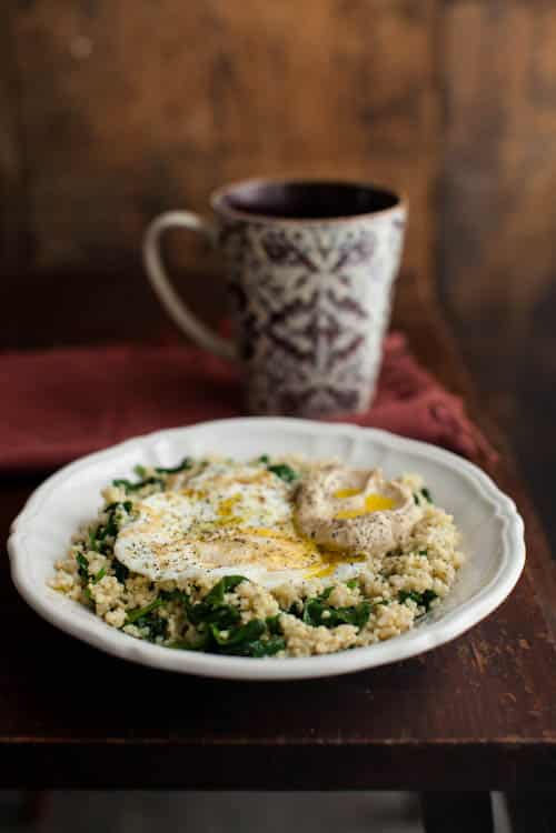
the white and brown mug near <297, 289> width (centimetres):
12.6
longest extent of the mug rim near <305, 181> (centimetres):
10.4
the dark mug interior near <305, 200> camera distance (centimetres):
87.0
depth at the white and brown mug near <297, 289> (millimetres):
800
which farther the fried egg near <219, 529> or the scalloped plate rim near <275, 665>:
fried egg
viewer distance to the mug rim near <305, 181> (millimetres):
871
